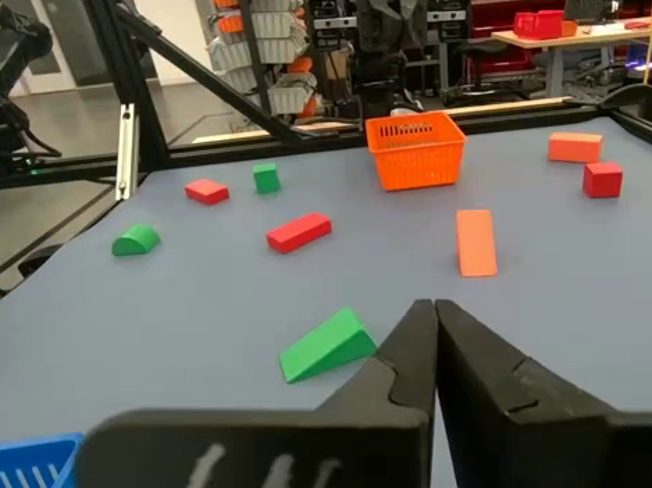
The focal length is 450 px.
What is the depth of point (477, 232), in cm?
38.0
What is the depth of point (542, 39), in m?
2.229
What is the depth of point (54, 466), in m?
0.206
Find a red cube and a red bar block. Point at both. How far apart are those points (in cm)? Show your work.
Red cube: pixel (604, 174), depth ≈ 45.9 cm
Red bar block: pixel (307, 228), depth ≈ 44.7 cm
Gap across the image ≈ 30.7 cm
Depth gap = 45.9 - 44.7 = 1.2 cm
Total distance = √(gap across the image² + depth gap²) = √(30.7² + 1.2²) = 30.7 cm
